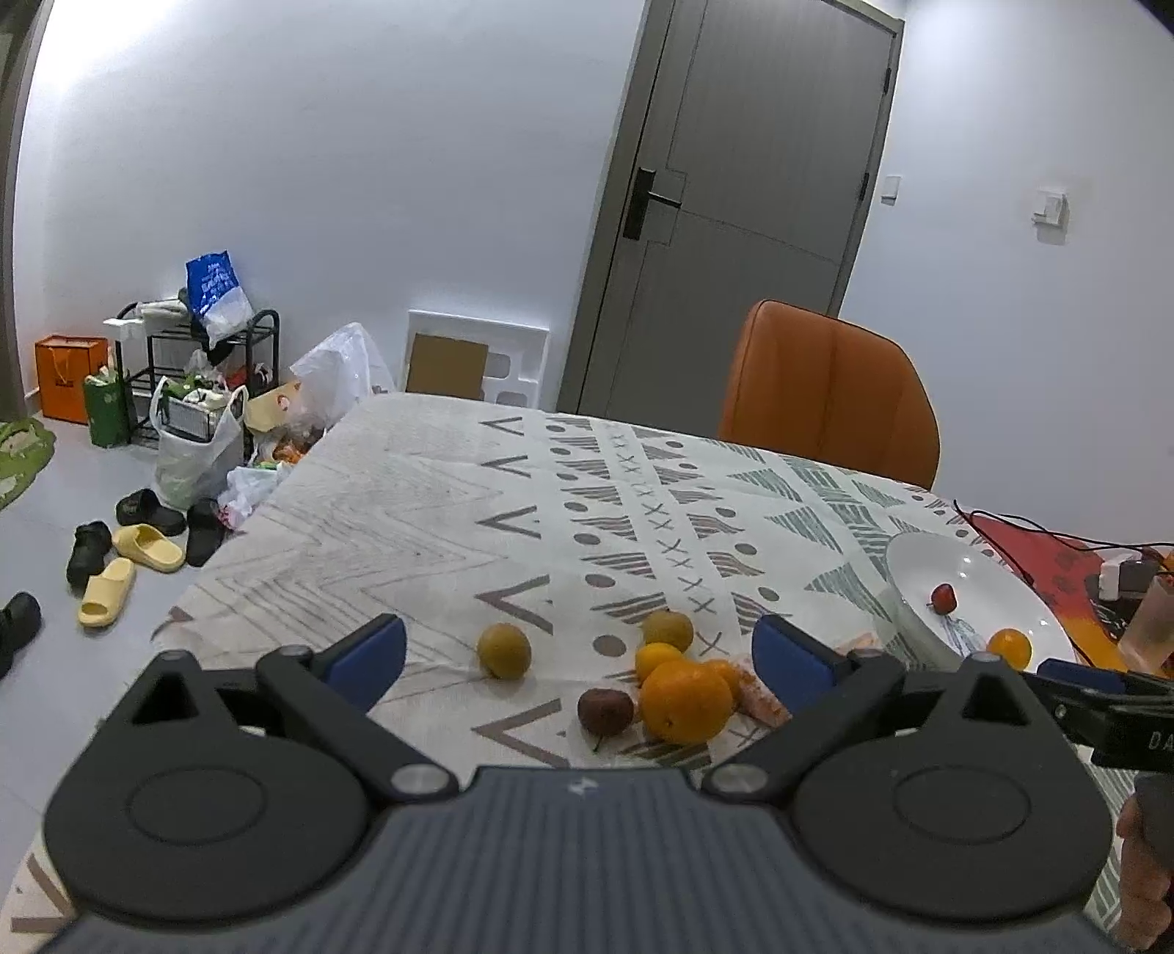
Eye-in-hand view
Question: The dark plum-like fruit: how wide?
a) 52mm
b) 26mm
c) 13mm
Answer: b

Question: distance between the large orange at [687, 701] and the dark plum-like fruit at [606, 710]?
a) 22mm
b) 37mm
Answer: b

